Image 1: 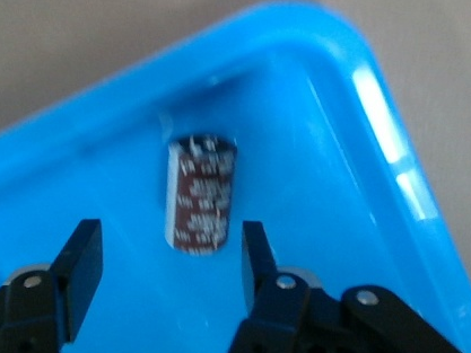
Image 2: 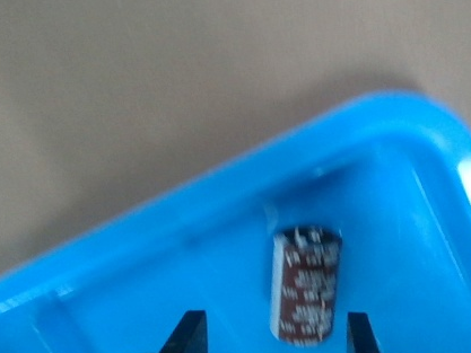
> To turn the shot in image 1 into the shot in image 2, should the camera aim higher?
Yes
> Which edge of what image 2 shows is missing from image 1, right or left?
Left
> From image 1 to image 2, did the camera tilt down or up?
Up
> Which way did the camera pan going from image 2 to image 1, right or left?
Right
